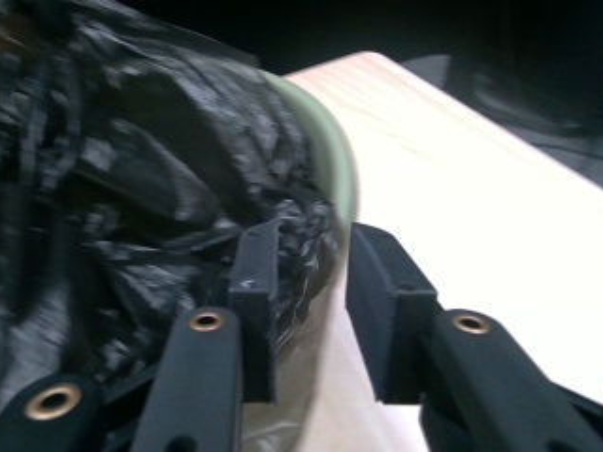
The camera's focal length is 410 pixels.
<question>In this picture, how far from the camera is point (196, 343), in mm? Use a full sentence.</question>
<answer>The distance from the camera to point (196, 343) is 62 mm.</answer>
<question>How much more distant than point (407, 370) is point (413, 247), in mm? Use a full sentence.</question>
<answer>The front-to-back separation from point (407, 370) back to point (413, 247) is 306 mm.</answer>
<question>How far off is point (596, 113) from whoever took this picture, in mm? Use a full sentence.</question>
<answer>Seen from the camera, point (596, 113) lies at a depth of 1459 mm.</answer>
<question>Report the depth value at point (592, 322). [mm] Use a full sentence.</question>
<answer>By my estimate, point (592, 322) is 326 mm from the camera.</answer>
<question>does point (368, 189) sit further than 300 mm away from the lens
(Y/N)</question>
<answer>Y</answer>
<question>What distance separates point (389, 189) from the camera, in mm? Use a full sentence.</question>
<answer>From the lens, point (389, 189) is about 437 mm away.</answer>
